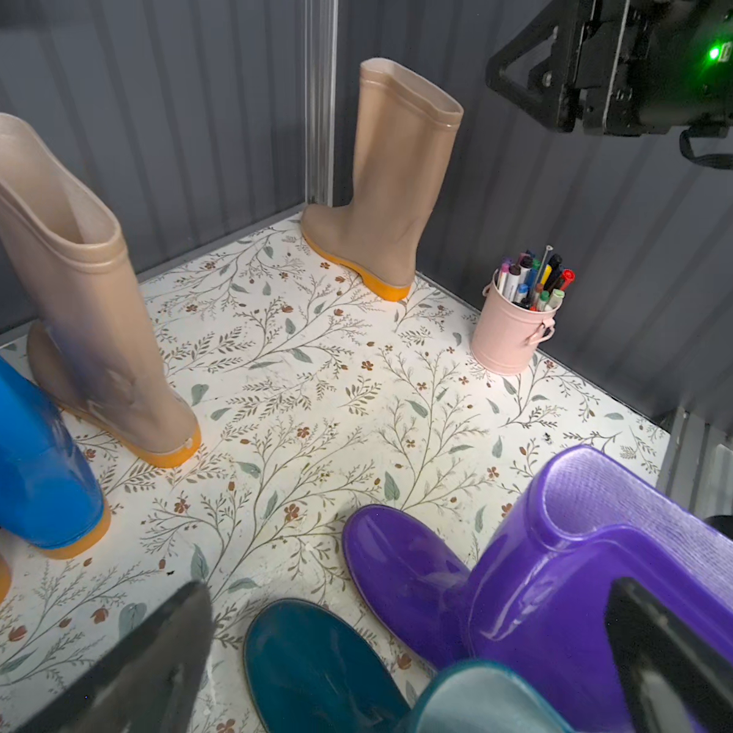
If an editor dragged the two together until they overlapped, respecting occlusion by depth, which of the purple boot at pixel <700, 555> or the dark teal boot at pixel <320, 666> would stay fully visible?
The purple boot.
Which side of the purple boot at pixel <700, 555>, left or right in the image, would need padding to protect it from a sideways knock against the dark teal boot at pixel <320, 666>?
Left.
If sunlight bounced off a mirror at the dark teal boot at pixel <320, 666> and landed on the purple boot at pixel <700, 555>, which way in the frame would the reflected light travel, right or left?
Right.
